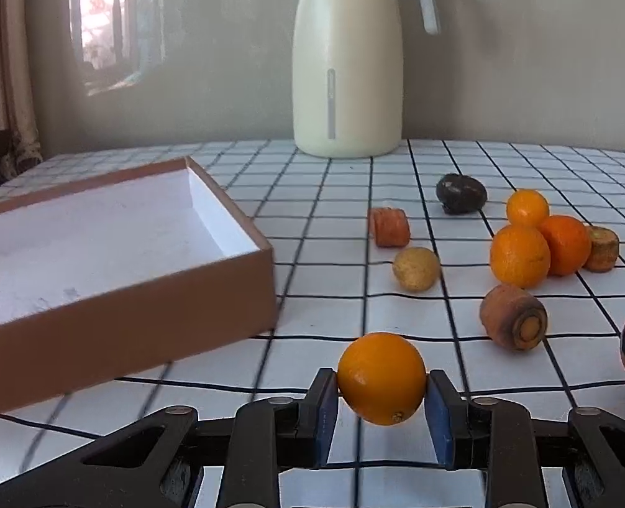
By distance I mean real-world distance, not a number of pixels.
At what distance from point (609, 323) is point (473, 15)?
0.502 meters

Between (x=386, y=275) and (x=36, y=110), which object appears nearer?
(x=386, y=275)

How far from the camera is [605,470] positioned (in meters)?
0.060

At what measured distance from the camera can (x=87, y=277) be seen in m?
0.299

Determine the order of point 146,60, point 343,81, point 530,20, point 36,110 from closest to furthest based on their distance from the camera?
point 343,81 < point 530,20 < point 146,60 < point 36,110

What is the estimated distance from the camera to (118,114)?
26.95 inches

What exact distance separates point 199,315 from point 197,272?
2.3 cm

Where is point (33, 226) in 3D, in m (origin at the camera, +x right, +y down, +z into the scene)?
(-0.242, -0.025, 0.347)

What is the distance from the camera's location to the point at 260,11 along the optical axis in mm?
594

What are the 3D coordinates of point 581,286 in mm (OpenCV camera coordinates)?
(170, 20, 258)

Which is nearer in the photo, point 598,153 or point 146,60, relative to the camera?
point 598,153

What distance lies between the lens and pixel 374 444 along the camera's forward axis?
0.168 m

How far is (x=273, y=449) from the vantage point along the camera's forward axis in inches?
3.18

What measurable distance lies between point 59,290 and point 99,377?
0.112 meters

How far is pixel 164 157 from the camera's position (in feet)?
1.950

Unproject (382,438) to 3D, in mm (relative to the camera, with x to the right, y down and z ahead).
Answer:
(26, 72, 170)

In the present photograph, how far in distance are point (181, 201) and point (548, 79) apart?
52.5cm

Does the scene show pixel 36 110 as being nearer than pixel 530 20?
No

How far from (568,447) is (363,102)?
1.539 ft

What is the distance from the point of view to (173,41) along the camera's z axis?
62.7cm

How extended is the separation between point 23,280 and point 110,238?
8.2 centimetres

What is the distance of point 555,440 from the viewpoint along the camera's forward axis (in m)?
0.081

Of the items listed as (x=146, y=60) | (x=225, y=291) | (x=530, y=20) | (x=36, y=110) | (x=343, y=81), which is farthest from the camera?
(x=36, y=110)
